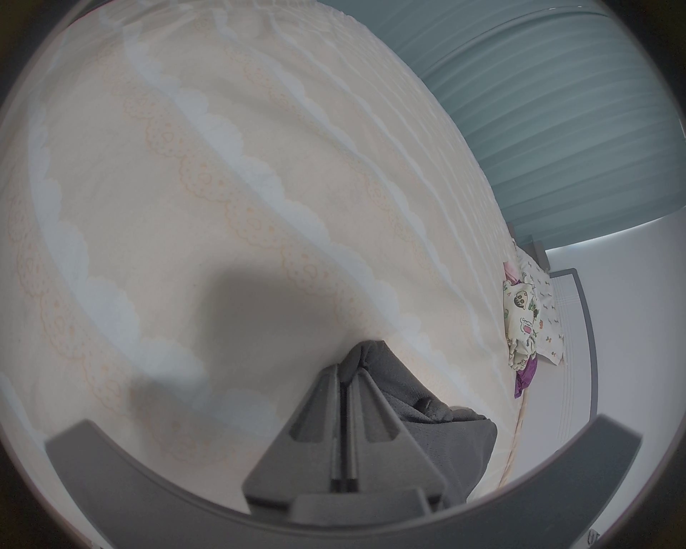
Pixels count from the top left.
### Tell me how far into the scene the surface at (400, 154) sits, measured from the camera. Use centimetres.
15.3

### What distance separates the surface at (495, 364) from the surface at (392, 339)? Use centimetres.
30.1

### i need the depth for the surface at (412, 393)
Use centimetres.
10.6

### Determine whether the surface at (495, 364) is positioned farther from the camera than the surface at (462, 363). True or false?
true

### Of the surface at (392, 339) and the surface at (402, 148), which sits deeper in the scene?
surface at (402, 148)

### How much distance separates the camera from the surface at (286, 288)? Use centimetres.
7.0

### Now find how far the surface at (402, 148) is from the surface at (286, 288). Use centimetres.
18.0

